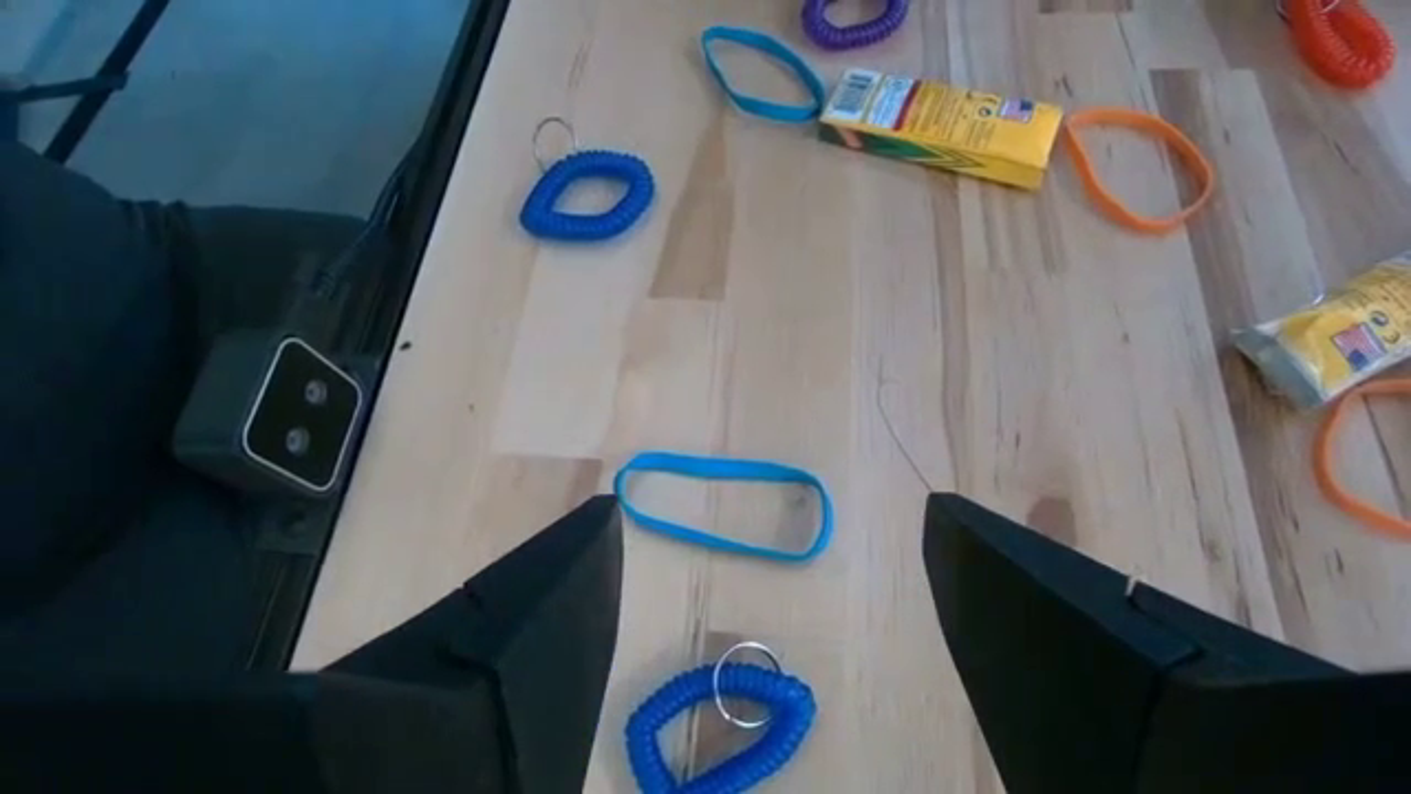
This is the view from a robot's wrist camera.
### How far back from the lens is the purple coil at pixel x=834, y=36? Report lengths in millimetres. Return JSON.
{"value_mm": 340}

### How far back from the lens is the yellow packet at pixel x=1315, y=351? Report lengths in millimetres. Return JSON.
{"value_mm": 233}

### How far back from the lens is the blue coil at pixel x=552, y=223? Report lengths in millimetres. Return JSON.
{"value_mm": 301}

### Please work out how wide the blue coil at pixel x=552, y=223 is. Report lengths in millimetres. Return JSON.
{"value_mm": 53}

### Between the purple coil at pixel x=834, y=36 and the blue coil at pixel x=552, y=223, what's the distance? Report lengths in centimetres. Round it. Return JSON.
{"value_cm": 16}

